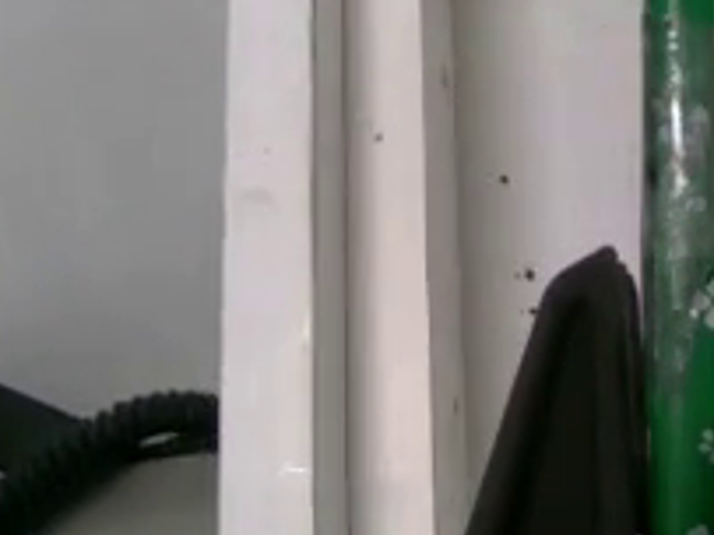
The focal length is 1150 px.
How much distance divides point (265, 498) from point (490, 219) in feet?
0.678

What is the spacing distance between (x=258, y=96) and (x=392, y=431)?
0.239ft

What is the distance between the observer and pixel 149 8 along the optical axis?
0.865m

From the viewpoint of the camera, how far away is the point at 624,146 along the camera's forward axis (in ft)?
1.296

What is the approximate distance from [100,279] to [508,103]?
46.7 centimetres

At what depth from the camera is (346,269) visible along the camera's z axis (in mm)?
251

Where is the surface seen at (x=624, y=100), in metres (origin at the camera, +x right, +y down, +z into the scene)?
(0.094, -0.059, 0.400)

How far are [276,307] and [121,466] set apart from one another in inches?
14.11

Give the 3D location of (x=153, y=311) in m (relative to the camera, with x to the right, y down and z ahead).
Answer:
(-0.131, 0.031, 0.801)

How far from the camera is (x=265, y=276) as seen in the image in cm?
22.2

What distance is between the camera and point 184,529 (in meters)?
0.534

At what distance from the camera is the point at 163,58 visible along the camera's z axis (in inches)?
33.54

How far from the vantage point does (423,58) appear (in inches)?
10.84

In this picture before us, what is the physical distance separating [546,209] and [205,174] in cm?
46.4

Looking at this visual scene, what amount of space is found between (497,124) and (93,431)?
0.829ft

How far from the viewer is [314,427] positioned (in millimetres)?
216

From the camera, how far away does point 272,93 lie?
0.232 metres

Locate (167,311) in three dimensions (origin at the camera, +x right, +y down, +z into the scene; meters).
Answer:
(-0.122, 0.031, 0.799)
